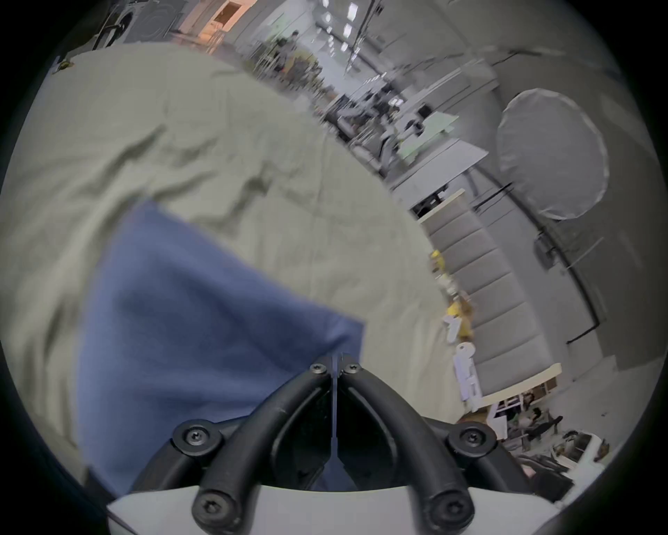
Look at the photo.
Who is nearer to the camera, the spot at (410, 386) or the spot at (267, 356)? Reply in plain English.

From the camera's viewpoint, the closer of the spot at (410, 386) and the spot at (267, 356) is the spot at (267, 356).

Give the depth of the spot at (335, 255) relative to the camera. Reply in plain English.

The distance between the lens and the spot at (335, 255) is 309mm.

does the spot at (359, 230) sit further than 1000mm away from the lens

no

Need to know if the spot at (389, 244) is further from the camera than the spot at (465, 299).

no

